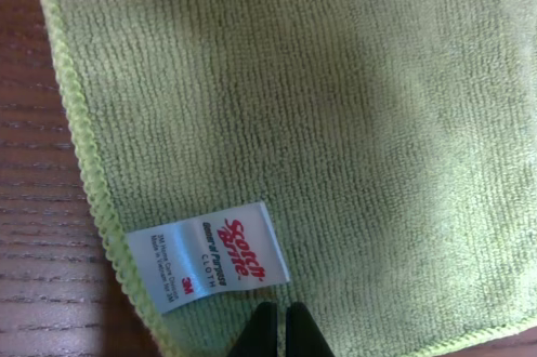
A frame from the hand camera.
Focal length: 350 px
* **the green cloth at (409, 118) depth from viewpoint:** 10.6 cm
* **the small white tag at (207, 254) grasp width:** 2.1 cm
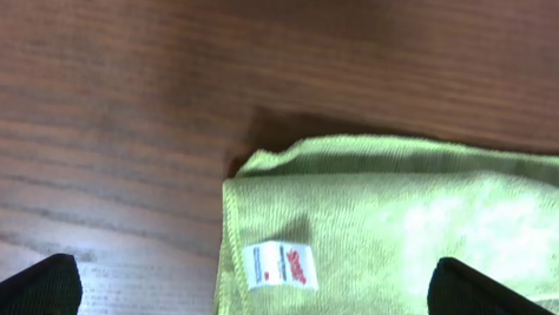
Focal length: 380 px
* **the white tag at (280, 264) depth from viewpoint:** 18.7 cm
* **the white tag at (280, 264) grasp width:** 2.1 cm
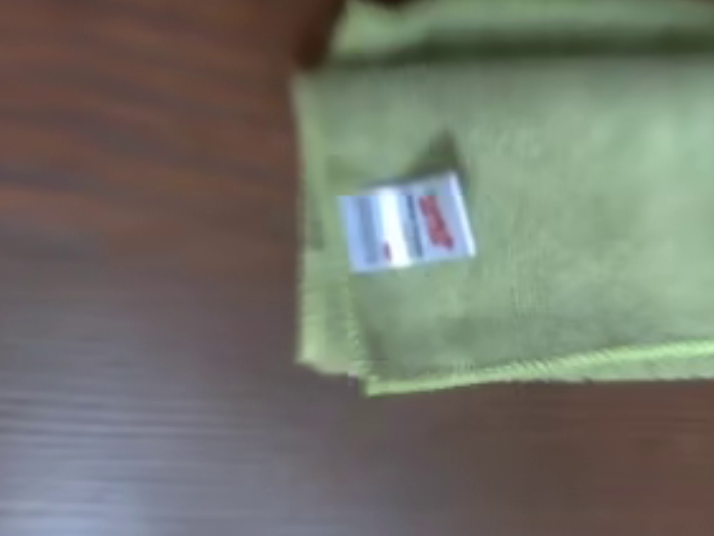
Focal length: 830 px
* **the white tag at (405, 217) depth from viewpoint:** 22.2 cm
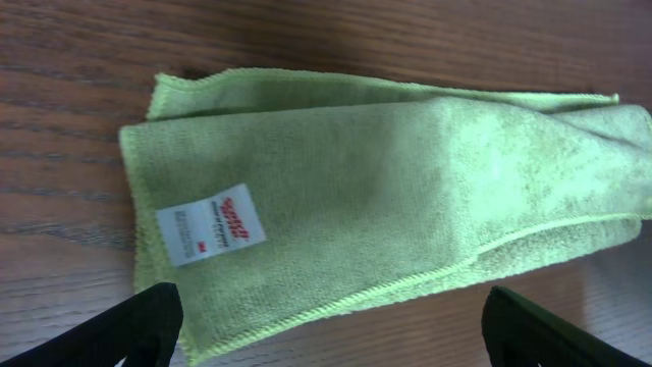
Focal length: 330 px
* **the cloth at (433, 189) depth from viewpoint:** 16.1 cm
